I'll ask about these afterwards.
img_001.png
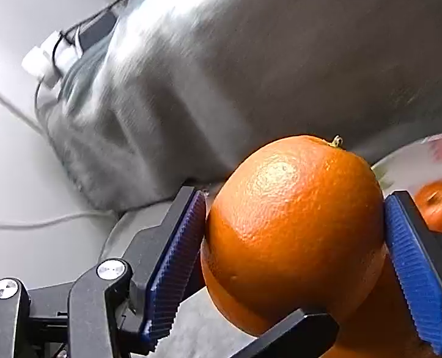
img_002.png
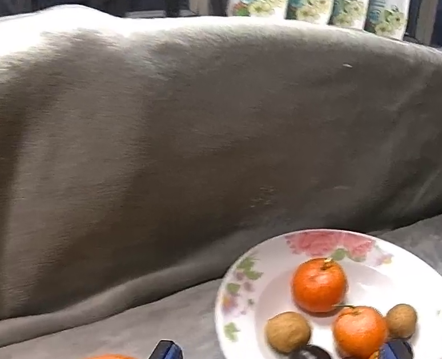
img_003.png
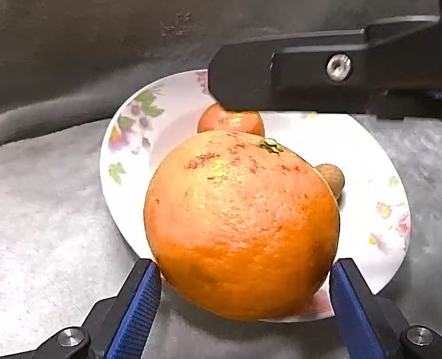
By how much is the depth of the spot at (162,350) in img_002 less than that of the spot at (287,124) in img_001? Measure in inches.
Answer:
6.9 inches.
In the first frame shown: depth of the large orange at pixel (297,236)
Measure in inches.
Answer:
4.2 inches.
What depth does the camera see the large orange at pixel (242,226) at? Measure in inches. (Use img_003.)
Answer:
3.8 inches.
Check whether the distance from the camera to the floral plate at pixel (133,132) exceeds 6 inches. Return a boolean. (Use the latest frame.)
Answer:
True
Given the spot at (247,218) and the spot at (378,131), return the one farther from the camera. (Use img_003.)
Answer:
The spot at (378,131).
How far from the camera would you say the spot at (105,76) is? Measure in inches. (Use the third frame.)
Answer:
8.9 inches.
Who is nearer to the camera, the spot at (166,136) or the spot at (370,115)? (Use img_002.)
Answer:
The spot at (166,136).
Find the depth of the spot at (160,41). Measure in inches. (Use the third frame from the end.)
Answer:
10.5 inches.
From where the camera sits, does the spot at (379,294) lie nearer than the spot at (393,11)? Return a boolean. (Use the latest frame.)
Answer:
True
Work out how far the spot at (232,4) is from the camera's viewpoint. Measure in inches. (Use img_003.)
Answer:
8.9 inches.
